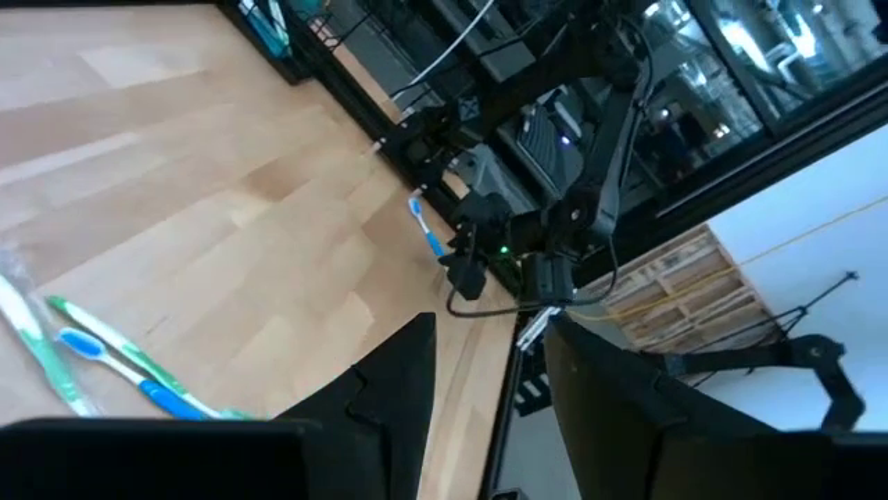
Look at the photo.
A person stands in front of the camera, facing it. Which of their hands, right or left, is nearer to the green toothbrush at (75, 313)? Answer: right
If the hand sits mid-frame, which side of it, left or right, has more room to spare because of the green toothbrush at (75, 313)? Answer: right
